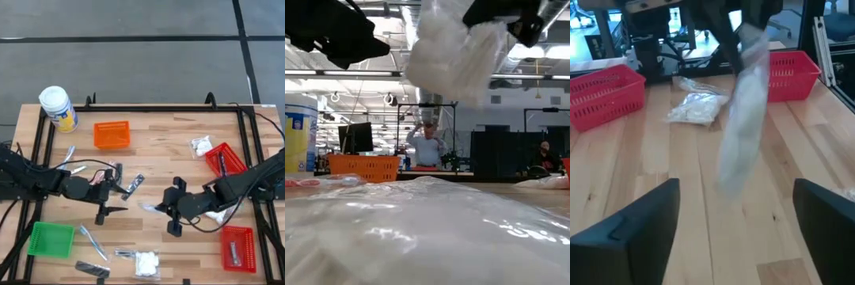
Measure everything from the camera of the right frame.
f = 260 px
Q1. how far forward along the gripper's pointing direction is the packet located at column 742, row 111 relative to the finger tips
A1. About 49 mm along the axis.

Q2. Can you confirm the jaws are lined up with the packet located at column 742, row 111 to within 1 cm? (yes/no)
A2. No

